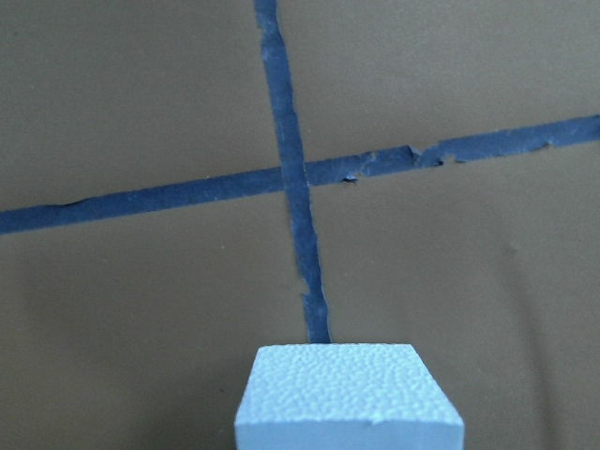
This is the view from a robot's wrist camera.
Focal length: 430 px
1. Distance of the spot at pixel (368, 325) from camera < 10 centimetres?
no
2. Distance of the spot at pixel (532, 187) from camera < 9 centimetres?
no
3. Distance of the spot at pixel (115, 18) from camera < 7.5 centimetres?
no
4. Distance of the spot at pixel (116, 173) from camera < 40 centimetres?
yes
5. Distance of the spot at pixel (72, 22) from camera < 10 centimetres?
no
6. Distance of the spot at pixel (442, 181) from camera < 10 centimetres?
no
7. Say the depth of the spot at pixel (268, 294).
approximately 17.5 centimetres
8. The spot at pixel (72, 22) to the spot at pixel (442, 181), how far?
approximately 16.6 centimetres
